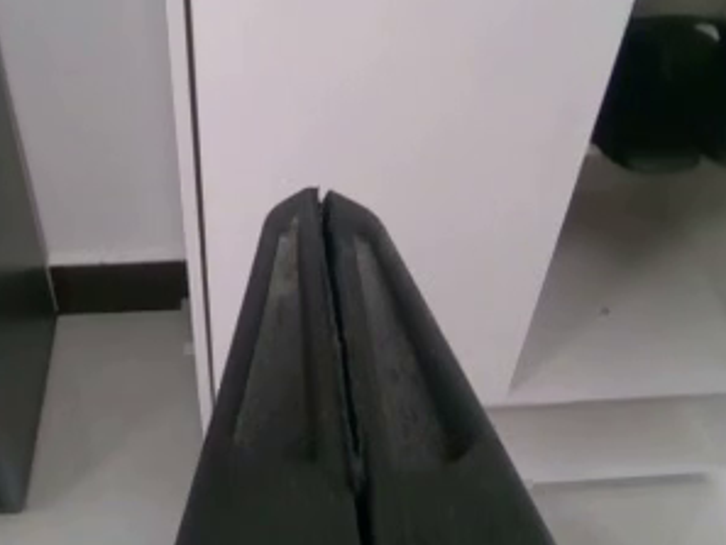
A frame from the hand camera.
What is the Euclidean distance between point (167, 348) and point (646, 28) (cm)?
60.9 cm
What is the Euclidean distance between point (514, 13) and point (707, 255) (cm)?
49.1 cm
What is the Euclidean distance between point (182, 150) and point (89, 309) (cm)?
51.0 cm
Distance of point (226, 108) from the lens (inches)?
20.2 in
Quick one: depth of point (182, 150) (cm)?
52.4 cm
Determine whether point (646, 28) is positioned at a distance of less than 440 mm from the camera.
no
